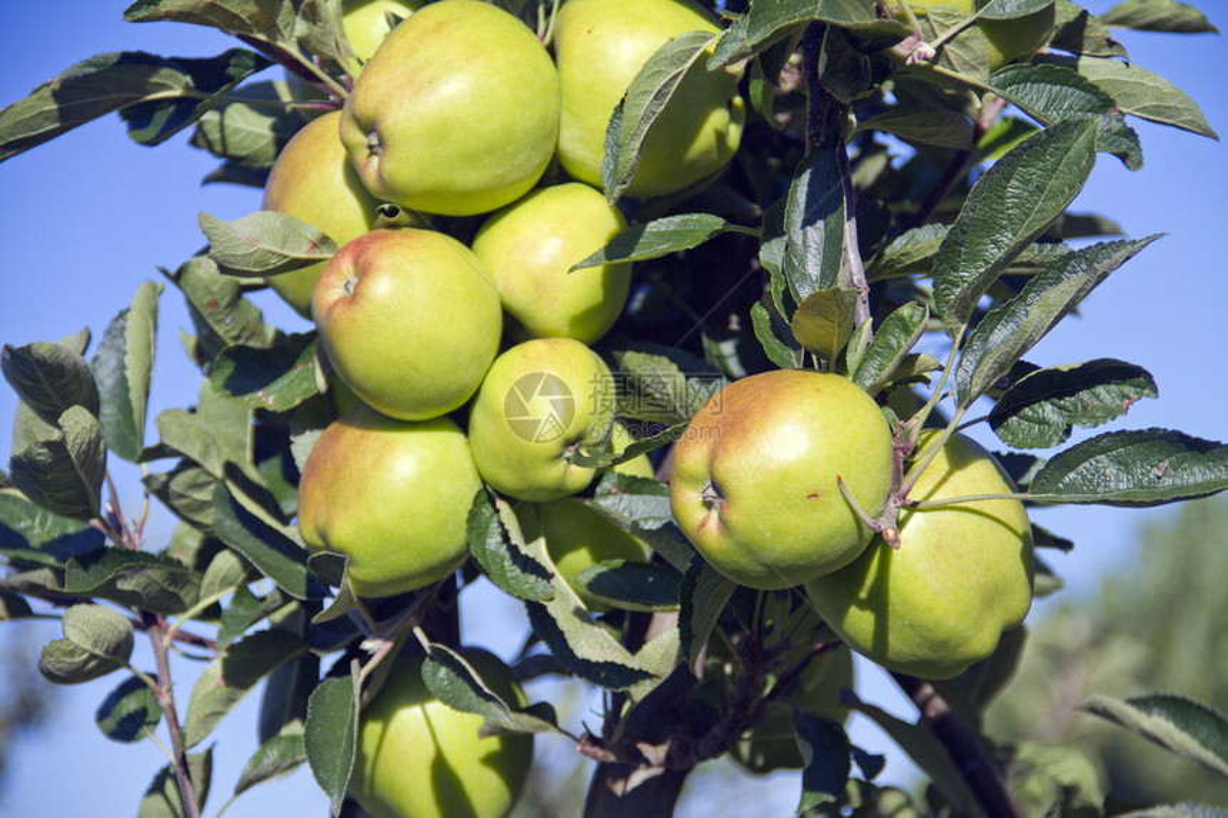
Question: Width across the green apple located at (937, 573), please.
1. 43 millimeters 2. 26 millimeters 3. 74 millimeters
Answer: 3.

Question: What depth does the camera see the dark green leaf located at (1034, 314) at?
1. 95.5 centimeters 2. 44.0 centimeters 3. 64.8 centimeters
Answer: 2.

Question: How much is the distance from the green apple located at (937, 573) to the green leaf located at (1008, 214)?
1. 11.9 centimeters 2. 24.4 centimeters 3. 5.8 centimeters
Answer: 1.

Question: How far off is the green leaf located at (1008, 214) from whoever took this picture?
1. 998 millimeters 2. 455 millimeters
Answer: 2.

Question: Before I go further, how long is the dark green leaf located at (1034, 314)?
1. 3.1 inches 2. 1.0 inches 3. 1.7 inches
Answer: 1.

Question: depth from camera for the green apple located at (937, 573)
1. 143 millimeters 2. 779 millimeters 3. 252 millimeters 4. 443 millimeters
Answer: 4.

